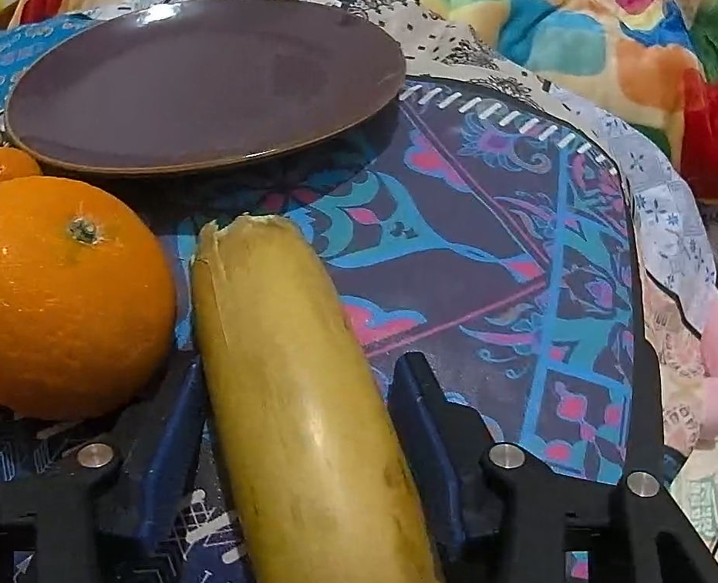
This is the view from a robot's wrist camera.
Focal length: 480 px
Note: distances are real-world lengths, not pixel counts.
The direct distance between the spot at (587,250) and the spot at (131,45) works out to 0.263 m.
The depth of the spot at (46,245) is 0.084 m.
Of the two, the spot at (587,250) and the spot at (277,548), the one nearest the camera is the spot at (277,548).
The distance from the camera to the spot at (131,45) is 0.231 m.
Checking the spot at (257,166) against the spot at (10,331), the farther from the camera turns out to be the spot at (257,166).
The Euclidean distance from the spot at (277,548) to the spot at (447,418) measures 0.041 m.
